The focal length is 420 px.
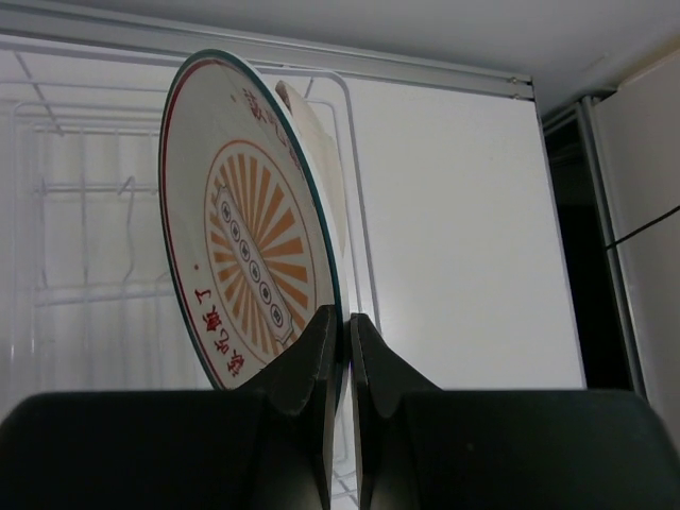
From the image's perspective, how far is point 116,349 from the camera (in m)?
0.393

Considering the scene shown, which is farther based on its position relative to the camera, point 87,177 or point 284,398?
point 87,177

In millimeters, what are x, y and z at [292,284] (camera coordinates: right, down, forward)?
(-25, 11, 192)

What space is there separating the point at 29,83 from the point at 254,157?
1.200ft

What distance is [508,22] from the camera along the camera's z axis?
0.574 m

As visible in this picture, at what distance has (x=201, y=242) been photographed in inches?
9.70

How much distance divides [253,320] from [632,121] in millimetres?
789

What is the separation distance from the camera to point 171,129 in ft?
0.757

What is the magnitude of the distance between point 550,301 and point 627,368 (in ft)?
0.903

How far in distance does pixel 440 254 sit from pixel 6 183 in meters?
0.469

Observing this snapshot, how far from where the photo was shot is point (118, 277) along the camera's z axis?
1.328 feet

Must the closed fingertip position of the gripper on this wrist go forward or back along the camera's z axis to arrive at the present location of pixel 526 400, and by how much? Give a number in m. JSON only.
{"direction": "back", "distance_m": 0.116}

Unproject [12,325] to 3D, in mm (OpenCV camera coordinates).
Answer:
(-297, 58, 365)

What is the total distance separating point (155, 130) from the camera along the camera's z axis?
44.3cm

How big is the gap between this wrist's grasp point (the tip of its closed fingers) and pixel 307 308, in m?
0.041

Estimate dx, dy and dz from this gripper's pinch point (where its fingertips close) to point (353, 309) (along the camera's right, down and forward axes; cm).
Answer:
(0.9, 3.5, 33.4)

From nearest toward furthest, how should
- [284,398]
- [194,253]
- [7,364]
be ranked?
[284,398] < [194,253] < [7,364]

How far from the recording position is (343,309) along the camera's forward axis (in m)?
0.135

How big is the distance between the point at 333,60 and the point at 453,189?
0.234 meters

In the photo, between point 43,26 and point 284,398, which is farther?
point 43,26

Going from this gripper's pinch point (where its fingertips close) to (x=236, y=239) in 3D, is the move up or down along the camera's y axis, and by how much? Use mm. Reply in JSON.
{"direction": "up", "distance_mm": 32}

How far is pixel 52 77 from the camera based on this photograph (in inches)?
16.49

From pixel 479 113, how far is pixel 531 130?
0.097 meters

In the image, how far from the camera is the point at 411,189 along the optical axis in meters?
0.541

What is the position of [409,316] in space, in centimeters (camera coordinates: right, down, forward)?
(7.5, 6.7, 50.7)

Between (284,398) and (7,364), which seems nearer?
(284,398)

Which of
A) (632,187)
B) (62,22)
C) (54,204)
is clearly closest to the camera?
(54,204)
